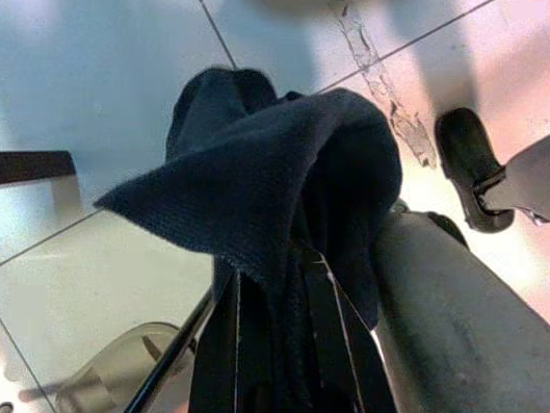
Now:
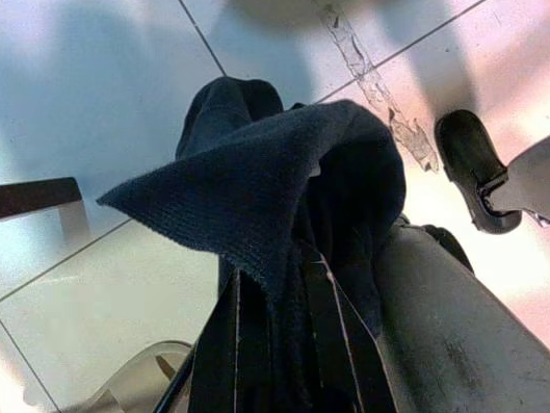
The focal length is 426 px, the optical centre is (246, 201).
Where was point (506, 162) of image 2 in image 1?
[504, 162]
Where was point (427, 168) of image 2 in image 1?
[425, 163]
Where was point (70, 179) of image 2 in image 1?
[64, 152]
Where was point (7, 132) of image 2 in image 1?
[2, 101]
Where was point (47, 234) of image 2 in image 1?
[37, 208]
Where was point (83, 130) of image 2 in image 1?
[81, 104]
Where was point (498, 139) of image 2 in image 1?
[497, 139]
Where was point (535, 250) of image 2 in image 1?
[524, 251]
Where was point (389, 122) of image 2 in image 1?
[390, 115]
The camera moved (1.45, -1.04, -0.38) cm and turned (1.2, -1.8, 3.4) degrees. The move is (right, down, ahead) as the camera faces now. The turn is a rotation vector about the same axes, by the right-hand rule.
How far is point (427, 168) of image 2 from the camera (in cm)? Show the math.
Same point in image 1: (425, 163)
Lens distortion: small
Without the rotation = (425, 163) rotated by (-1.2, 1.8, -3.4) degrees = (438, 160)
Shift in x = 438 - 427 = 11 px
Pixels from centre = 438 - 246 = 192 px
Depth = (focal length * move right - pixels from centre * move ahead) / shift = (426 * 1.45 - 192 * (-0.38)) / 11 = (617.7 - (-72.96)) / 11 = 690.66 / 11 = 62.8 cm
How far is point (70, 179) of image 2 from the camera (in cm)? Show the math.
Same point in image 1: (64, 152)
Lens distortion: small
Without the rotation = (64, 152) rotated by (-1.2, 1.8, -3.4) degrees = (78, 172)
Shift in x = 78 - 70 = 8 px, too small to triangulate
Depth by eye ≈ 71.2 cm
